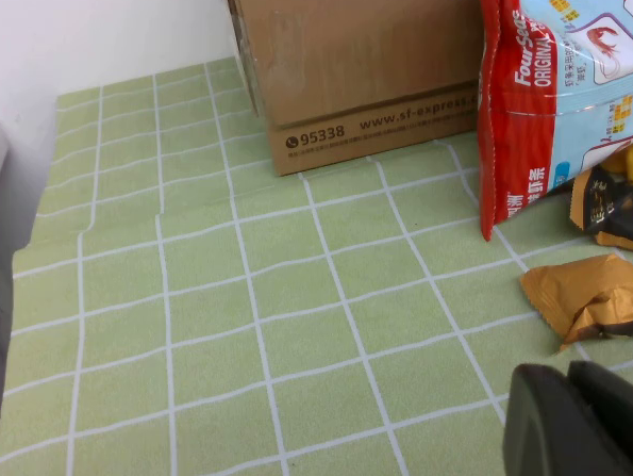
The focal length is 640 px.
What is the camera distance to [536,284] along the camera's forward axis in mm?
323

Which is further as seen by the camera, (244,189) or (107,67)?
(107,67)

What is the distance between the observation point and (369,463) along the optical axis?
0.273 m

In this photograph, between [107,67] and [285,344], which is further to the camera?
[107,67]

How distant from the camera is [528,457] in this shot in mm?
97

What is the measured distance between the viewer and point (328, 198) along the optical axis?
422 mm

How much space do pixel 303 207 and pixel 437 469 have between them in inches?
7.85

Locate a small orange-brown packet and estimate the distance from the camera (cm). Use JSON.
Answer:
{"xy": [590, 297], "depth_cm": 29.4}

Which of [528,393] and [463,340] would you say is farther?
[463,340]

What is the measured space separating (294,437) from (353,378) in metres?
0.041

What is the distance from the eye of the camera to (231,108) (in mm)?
540

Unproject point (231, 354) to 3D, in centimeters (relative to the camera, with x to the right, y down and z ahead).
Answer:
(-4.4, 6.0, 32.9)

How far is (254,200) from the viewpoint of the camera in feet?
1.416

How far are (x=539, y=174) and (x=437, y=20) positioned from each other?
117mm

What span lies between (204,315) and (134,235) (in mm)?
98

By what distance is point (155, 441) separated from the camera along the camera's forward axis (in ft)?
0.966

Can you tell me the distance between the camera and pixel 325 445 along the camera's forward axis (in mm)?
282

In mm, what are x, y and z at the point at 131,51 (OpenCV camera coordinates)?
(-169, -170, 589)
